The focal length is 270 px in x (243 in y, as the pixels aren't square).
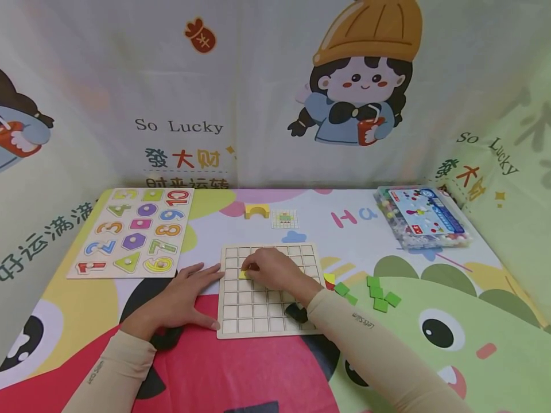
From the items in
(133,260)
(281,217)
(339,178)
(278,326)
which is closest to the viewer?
(278,326)

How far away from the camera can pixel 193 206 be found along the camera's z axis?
0.699 metres

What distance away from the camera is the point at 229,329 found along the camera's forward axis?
0.487 m

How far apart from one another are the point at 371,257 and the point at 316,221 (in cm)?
16.1

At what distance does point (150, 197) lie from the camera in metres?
0.706

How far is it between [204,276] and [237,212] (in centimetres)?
22.0

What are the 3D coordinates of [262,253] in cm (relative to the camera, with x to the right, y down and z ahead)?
(-2.6, 10.2, 51.6)

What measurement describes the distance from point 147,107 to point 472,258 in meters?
0.857

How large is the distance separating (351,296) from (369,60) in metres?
0.538

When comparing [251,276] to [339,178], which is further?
[339,178]

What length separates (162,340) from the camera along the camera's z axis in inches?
17.79

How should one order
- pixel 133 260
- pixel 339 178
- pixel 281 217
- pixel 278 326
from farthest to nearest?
pixel 339 178 > pixel 281 217 > pixel 133 260 > pixel 278 326

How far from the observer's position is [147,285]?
540 millimetres

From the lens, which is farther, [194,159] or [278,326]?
[194,159]

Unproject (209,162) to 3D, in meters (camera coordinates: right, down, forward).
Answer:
(-0.187, -0.140, 0.743)

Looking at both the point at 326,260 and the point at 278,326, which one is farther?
the point at 326,260

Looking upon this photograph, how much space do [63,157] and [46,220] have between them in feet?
0.668

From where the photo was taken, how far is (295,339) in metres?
0.490

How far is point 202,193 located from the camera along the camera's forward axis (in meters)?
0.739

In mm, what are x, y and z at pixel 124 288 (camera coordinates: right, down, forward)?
(-305, 186, 525)

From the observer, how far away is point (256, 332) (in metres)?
0.491

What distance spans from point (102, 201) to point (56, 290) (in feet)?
0.885

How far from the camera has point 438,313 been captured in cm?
53.8
